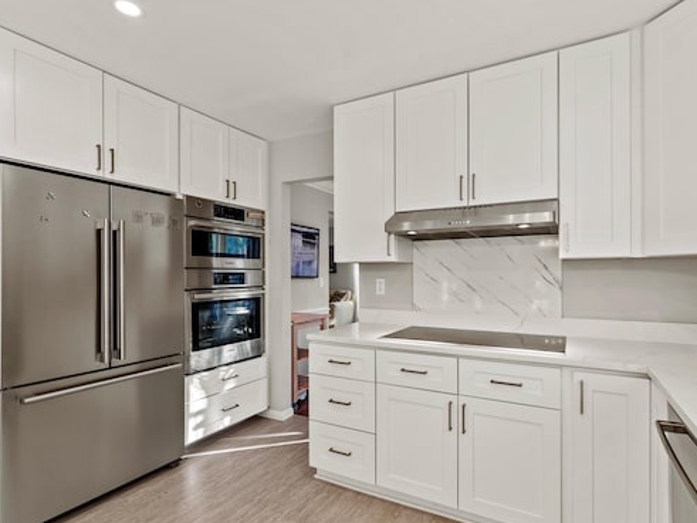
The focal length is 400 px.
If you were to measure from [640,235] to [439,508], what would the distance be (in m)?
1.76

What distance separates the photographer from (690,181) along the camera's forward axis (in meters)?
1.65

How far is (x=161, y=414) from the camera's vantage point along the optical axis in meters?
2.66

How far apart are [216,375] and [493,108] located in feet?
8.73

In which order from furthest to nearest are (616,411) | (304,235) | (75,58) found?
(304,235)
(75,58)
(616,411)

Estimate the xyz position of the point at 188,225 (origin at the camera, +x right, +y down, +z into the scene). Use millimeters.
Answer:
(-1118, -251, 2892)

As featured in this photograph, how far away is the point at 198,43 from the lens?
2.16 metres

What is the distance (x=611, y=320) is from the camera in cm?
213

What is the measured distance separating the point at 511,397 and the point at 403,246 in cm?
122

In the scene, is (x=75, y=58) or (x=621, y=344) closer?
(x=621, y=344)

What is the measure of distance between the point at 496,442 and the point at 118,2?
2660mm

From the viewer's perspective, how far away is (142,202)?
2.59 meters

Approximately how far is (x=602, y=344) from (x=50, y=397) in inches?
112

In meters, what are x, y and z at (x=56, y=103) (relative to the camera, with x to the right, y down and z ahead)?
(-1.51, -0.82, 2.20)

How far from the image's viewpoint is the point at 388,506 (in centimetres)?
222

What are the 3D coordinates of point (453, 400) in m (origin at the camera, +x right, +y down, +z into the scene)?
(0.55, 0.72, 2.01)

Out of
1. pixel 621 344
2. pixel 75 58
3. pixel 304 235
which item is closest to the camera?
pixel 621 344

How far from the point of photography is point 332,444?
244 centimetres

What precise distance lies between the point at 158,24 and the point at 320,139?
5.16 ft

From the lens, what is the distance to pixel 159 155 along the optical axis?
2746mm

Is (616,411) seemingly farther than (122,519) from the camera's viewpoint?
No

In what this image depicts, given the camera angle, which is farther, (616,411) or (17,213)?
(17,213)

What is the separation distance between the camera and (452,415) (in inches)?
79.2
